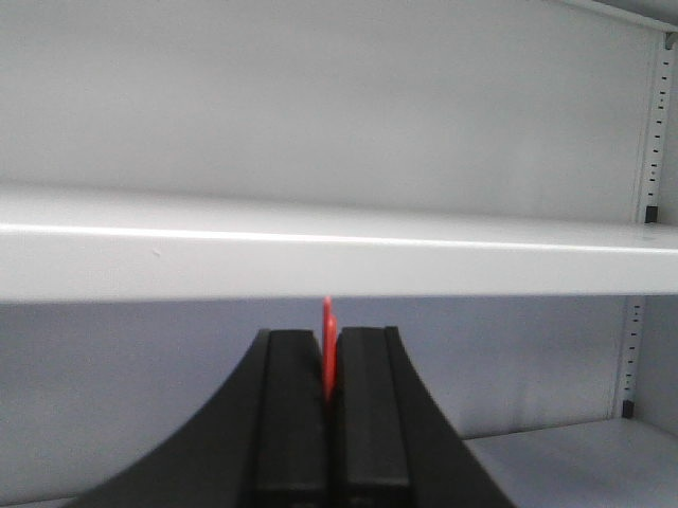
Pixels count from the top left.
depth from camera for the point at 514,307
a: 0.157 m b: 1.321 m c: 0.649 m d: 0.319 m
c: 0.649 m
Which would the camera see as farther away: the point at 354,422 or the point at 459,158?
a: the point at 354,422 b: the point at 459,158
b: the point at 459,158
What's the camera depth reading for the point at 158,279?
a: 0.135 m b: 0.077 m
a: 0.135 m
